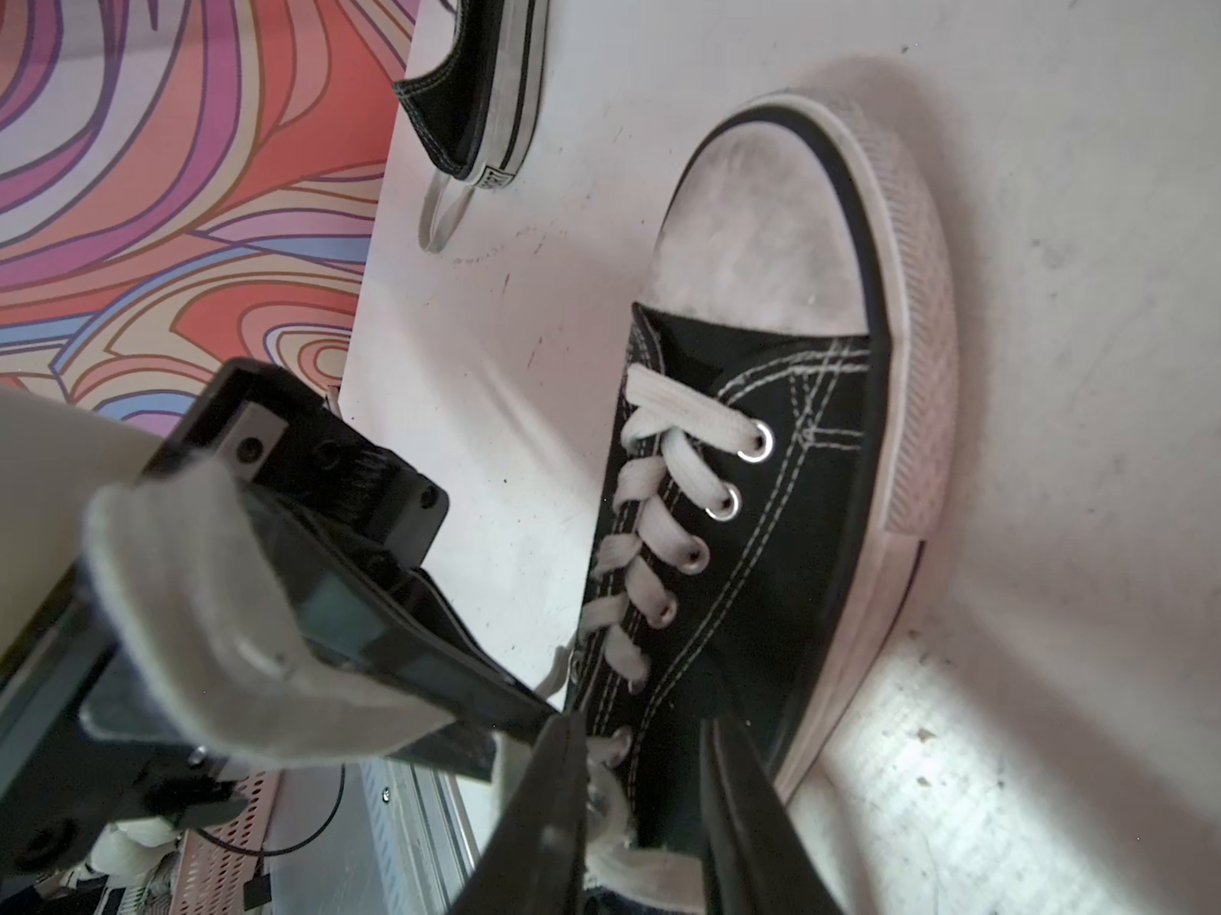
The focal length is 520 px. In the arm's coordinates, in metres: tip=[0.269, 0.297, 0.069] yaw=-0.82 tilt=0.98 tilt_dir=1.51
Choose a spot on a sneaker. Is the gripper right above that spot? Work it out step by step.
Sneaker: pixel (469, 105)
Spot straight below the gripper: (762, 712)
Offset right in the picture ≈ -0.156 m
Offset up in the picture ≈ 0.243 m
Picture right, in the arm's axes = (cos(yaw), sin(yaw)) = (cos(-0.82), sin(-0.82)) = (0.682, -0.731)
Picture up, in the arm's axes = (-sin(yaw), cos(yaw)) = (0.731, 0.682)
Move = offset right * picture right + offset up * picture up = -0.156 * (0.682, -0.731) + 0.243 * (0.731, 0.682) = (0.071, 0.280) m
New position = tip + move = (0.269, 0.297) + (0.071, 0.280) = (0.340, 0.577) m
Length of the move = sqrt(0.071^2 + 0.280^2) = 0.289 m
Lined up (within 0.02 m)? 0.289 >= 0.02, so no
